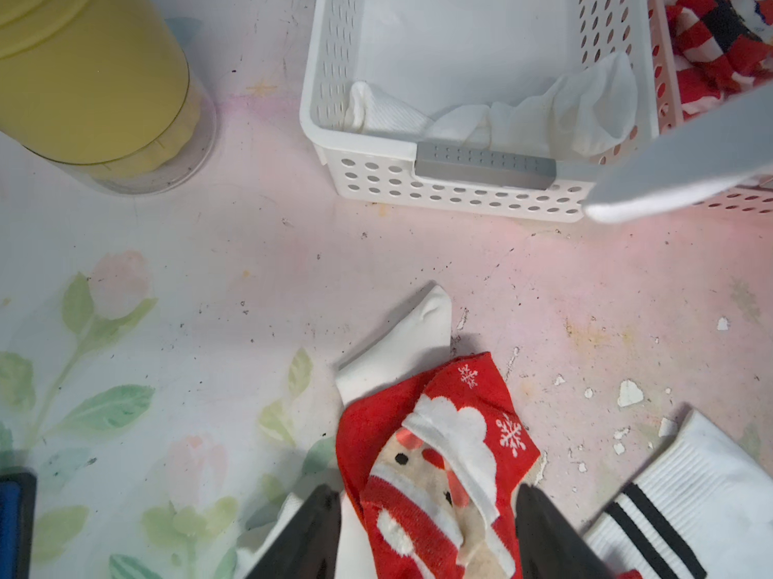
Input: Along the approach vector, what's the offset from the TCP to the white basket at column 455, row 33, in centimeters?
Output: ~31.3 centimeters
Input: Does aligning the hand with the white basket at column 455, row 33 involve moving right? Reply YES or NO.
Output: YES
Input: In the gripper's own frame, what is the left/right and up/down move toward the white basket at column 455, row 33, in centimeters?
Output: right by 2.4 centimeters / up by 14.2 centimeters
